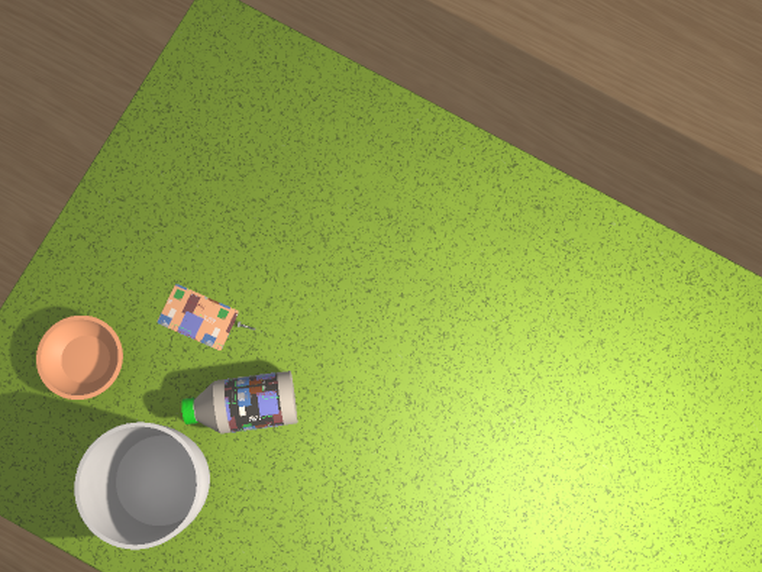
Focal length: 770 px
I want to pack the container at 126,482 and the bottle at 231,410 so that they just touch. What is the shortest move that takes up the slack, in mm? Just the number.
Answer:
11
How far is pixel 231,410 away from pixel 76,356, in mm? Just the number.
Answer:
213
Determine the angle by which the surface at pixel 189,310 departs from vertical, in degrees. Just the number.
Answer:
90
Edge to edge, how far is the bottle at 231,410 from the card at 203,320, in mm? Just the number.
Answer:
46
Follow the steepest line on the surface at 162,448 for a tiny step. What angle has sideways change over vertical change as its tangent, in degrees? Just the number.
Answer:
90
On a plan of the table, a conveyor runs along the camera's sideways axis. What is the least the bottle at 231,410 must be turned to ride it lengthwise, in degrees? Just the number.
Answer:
8
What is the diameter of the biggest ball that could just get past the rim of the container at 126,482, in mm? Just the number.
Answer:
122
